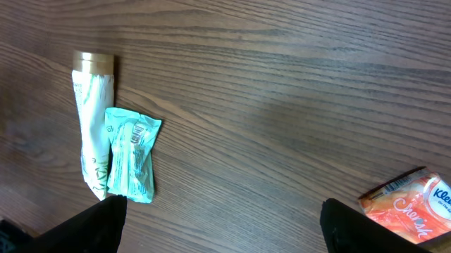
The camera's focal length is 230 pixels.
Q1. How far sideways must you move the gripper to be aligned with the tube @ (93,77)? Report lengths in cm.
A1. 16.4 cm left

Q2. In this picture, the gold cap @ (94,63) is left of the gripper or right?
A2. left

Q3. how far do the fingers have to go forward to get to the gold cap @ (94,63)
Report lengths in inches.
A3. 8.5 in

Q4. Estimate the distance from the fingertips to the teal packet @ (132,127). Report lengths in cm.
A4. 24.0 cm

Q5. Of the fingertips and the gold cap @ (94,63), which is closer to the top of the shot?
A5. the gold cap @ (94,63)

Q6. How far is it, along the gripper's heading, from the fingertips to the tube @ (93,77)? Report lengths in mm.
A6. 210 mm

